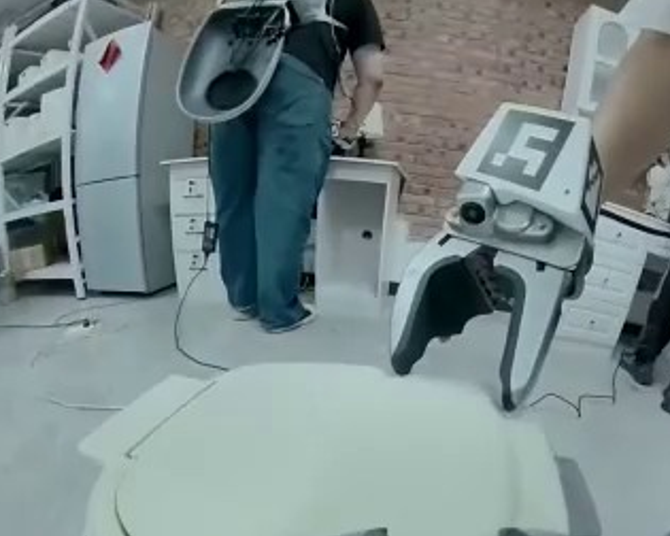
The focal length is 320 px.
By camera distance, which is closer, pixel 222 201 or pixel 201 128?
pixel 222 201

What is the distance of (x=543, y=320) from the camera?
0.557 ft

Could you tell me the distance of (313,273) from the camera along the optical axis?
6.975 ft

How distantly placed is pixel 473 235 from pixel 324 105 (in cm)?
109.5

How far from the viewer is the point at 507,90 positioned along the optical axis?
1803 mm

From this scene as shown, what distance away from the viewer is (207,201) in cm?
177.6

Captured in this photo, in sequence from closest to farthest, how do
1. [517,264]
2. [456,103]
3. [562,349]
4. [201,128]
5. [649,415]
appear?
[517,264]
[649,415]
[562,349]
[456,103]
[201,128]

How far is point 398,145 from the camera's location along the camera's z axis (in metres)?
2.038

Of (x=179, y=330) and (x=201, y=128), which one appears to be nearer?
(x=179, y=330)

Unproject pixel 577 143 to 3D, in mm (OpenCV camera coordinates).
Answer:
(137, -87, 165)

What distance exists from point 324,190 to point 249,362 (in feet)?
2.915

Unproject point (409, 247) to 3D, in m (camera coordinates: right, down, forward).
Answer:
(0.470, -0.142, 2.116)

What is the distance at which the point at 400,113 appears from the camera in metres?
2.001

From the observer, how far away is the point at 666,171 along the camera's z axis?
1384 mm

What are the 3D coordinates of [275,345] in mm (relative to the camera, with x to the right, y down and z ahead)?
(-244, 298, 1303)

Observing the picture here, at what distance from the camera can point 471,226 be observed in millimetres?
223

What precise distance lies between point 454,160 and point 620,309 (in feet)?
4.299

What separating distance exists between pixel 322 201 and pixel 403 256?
2.412 feet

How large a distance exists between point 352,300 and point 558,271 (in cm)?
155.0

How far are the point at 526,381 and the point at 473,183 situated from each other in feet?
0.461

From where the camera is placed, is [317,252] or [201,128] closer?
[317,252]

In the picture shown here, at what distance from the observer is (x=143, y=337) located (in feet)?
4.614

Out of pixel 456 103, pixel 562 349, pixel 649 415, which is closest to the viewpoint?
pixel 649 415
